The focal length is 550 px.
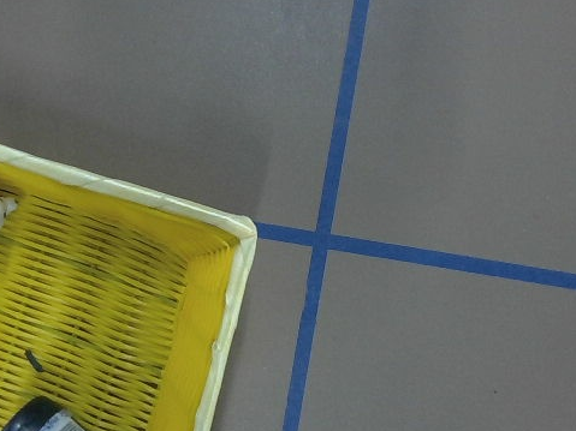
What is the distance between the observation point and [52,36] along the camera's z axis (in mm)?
366

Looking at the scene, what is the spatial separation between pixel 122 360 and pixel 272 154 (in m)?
0.17

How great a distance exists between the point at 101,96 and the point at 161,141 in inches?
1.99

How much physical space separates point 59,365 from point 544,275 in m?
0.32

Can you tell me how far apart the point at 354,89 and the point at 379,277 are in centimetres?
12.5

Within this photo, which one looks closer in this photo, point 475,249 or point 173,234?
point 173,234

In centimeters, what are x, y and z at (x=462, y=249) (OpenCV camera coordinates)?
(11.3, 2.2, 36.8)

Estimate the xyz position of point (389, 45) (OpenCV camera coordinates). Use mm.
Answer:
(67, -113, 373)

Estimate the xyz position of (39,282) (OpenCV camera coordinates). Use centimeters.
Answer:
(-16.0, 4.3, 34.8)

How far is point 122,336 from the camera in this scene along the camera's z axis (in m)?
0.35

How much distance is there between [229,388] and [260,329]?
4.3cm

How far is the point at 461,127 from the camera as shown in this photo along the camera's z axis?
372 millimetres

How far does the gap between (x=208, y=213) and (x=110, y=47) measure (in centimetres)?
15.8

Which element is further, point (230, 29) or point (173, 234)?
point (230, 29)

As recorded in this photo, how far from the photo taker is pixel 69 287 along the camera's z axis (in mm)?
349

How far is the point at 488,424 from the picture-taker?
0.36 m

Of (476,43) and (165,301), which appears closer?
(165,301)

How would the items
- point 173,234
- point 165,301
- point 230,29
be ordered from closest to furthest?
1. point 173,234
2. point 165,301
3. point 230,29

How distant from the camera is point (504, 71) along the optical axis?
1.231 feet

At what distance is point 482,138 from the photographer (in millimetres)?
372

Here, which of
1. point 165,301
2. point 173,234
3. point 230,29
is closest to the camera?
point 173,234

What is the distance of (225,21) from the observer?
1.216 ft

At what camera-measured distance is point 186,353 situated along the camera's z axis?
0.32 metres
